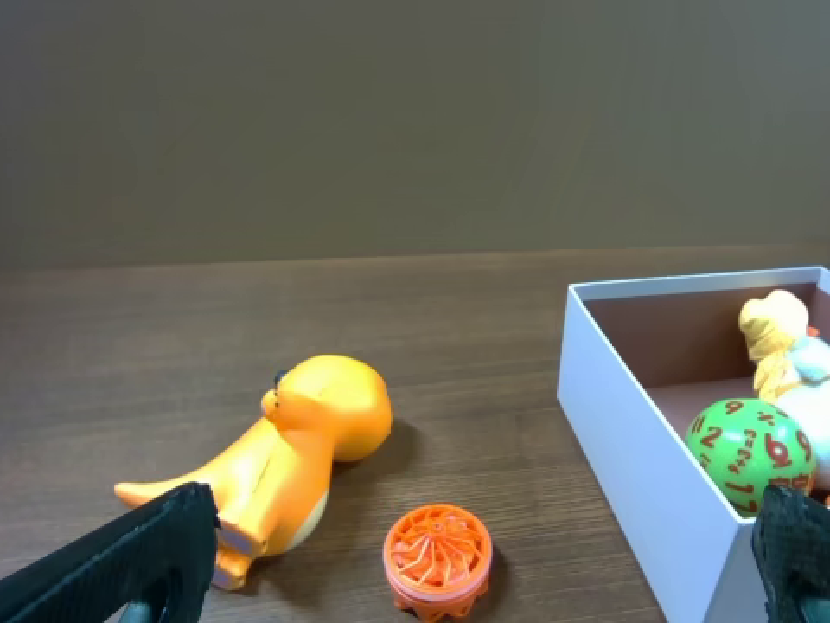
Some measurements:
Suppose the green ball located at column 747, row 442 is slid to the right in the camera's view while the gripper stays still. Relative to the gripper, is the green ball located at column 747, row 442 moving toward it or away from it?
(a) away from it
(b) toward it
(a)
If I crop the image to keep only what lies right of the gripper, will the green ball located at column 747, row 442 still be in the crop?
(a) yes
(b) no
(a)
